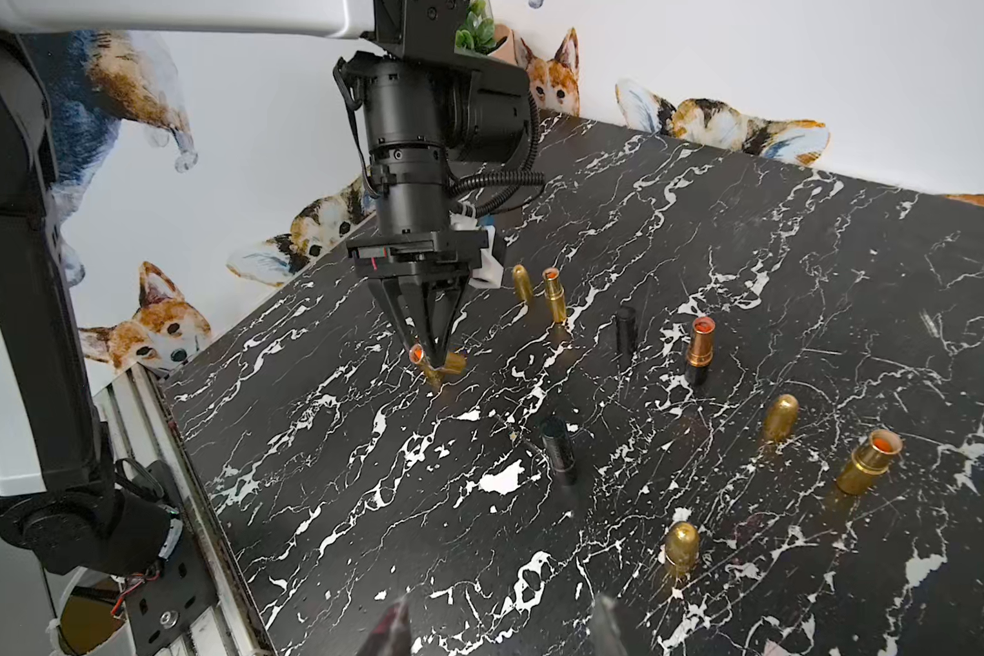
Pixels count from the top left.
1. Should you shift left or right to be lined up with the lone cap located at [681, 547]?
right
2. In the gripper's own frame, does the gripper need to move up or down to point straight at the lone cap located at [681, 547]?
Down
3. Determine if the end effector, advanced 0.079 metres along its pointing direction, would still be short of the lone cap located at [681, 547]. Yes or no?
Yes
